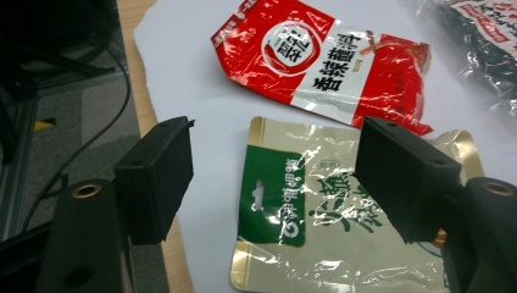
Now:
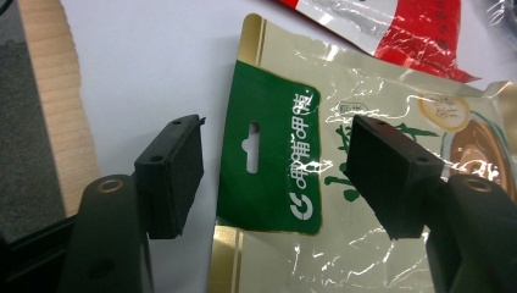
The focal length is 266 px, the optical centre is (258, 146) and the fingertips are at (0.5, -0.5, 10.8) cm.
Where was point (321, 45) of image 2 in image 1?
[303, 126]
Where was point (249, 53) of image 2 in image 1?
[254, 139]
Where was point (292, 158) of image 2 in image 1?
[285, 199]
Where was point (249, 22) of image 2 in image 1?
[254, 121]
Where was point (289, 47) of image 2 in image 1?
[282, 131]
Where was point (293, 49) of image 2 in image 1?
[284, 132]
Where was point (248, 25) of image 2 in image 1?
[253, 123]
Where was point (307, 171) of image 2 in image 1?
[296, 207]
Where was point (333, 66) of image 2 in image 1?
[313, 138]
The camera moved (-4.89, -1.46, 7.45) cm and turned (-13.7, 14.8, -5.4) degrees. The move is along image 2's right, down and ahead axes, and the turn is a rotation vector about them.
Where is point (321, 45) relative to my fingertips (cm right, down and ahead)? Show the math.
Same point in image 1: (303, 126)
Lens distortion: small
Corrected for the turn = (303, 126) rotated by (13.7, -14.8, 5.4) degrees = (239, 61)
Shift in x = 239 - 321 = -82 px
Pixels from centre = 239 - 258 = -19 px
Depth = (focal length × move right - pixels from centre × move ahead) / shift = (266 × (-4.89) - (-19) × 7.45) / (-82) = (-1300.74 - (-141.55)) / (-82) = -1159.19 / (-82) = 14.1 cm
Right of the camera = (x - centre x) × depth / focal length = (321 - 258) × 14.1 / 266 = 3.3 cm
Down from the camera = (y - centre y) × depth / focal length = (45 - 146) × 14.1 / 266 = -5.4 cm
Offset = (right, down, depth) - fingertips = (3.3, -5.4, 14.1) - (0.5, -0.5, 10.8) = (2.8, -4.9, 3.3) cm
Between the fingers? no
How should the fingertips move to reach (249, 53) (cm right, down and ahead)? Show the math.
Same point in image 1: (254, 139)
Lens distortion: small
Corrected for the turn = (254, 139) rotated by (13.7, -14.8, 5.4) degrees = (186, 68)
Shift in x = 186 - 249 = -63 px
Pixels from centre = 186 - 258 = -72 px
Depth = (focal length × move right - pixels from centre × move ahead) / shift = (266 × (-4.89) - (-72) × 7.45) / (-63) = (-1300.74 - (-536.4)) / (-63) = -764.34 / (-63) = 12.1 cm
Right of the camera = (x - centre x) × depth / focal length = (249 - 258) × 12.1 / 266 = -0.4 cm
Down from the camera = (y - centre y) × depth / focal length = (53 - 146) × 12.1 / 266 = -4.2 cm
Offset = (right, down, depth) - fingertips = (-0.4, -4.2, 12.1) - (0.5, -0.5, 10.8) = (-0.9, -3.7, 1.3) cm
Between the fingers? no
